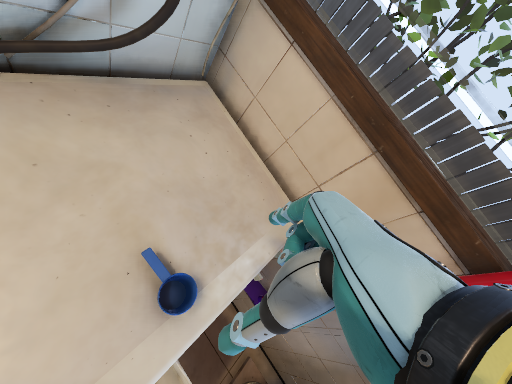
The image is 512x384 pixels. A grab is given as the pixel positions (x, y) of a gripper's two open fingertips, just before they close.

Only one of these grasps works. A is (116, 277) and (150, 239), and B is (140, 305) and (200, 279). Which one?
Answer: B

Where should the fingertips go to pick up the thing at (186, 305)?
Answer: [[151, 314], [186, 271]]

